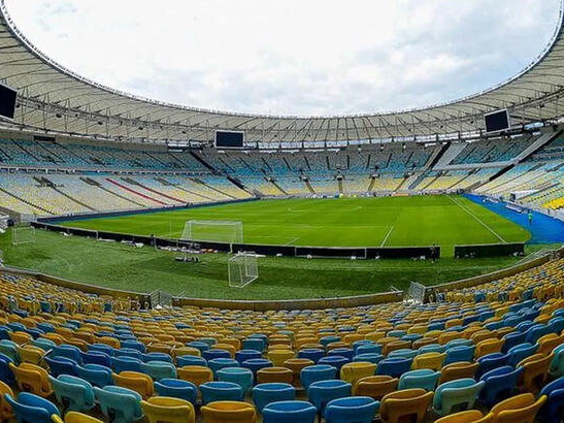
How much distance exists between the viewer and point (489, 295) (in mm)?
11786

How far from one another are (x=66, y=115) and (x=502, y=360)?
1976 inches

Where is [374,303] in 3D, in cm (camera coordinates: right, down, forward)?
(348, 347, 1521)

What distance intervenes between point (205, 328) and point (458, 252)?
1621cm

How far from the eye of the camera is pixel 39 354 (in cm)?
535

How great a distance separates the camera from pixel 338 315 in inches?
483

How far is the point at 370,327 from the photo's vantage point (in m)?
8.75

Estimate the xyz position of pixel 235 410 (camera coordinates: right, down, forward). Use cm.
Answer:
(-41, 177, 357)

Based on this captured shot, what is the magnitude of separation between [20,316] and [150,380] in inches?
257

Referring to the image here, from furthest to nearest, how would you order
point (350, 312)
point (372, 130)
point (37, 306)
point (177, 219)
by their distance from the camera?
1. point (372, 130)
2. point (177, 219)
3. point (350, 312)
4. point (37, 306)

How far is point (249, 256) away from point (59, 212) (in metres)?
34.1

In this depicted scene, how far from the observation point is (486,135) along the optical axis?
3133 inches

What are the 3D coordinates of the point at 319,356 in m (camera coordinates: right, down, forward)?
(0.58, 2.28, 6.34)

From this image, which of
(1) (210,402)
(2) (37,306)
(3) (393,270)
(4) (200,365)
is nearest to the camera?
(1) (210,402)

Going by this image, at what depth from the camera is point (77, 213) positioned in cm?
4627

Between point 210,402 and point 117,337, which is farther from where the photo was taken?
point 117,337

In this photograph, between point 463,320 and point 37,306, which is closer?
point 463,320

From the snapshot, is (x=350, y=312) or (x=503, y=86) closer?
(x=350, y=312)

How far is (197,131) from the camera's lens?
70.8 meters

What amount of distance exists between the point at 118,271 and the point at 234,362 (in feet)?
56.8

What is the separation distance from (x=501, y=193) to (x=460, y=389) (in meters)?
56.5

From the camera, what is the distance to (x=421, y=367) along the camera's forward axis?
5.08m

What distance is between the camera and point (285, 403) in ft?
11.9
